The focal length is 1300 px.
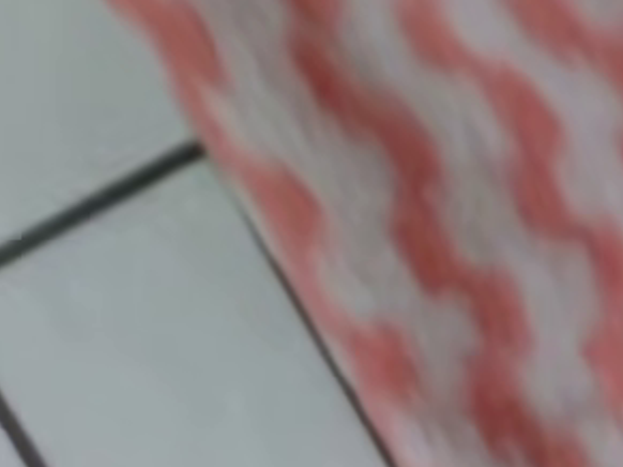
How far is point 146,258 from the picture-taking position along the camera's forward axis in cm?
15.0

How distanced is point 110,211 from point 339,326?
30mm

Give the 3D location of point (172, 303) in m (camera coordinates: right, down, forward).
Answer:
(-0.016, 0.008, 0.151)

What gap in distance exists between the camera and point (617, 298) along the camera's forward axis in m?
0.143

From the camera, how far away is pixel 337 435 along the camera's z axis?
0.153 m

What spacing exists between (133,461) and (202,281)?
2.5cm

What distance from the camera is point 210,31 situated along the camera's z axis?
0.136m

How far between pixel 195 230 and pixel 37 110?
0.023 metres

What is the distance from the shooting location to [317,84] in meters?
0.137

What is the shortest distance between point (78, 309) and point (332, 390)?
0.031m

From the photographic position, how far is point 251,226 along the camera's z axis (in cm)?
14.6

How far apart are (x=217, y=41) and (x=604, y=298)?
5.0 centimetres

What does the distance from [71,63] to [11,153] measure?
0.013 metres

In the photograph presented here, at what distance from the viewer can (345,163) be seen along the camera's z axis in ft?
0.458

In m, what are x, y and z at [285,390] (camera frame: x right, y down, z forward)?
(-0.003, 0.018, 0.153)

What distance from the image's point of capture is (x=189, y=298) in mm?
151

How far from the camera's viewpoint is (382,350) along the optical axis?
0.473ft

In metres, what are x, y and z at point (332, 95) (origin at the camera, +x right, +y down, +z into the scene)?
(0.002, -0.015, 0.138)
